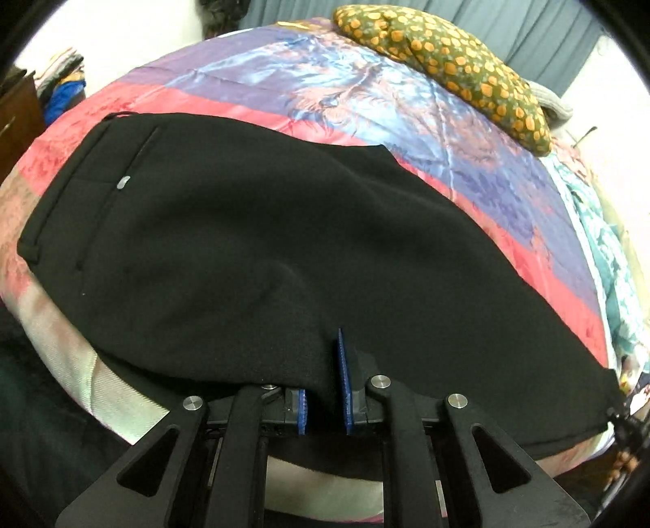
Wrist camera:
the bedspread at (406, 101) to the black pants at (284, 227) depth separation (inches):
10
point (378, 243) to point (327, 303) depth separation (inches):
1
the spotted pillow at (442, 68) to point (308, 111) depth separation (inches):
12
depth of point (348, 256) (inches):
6
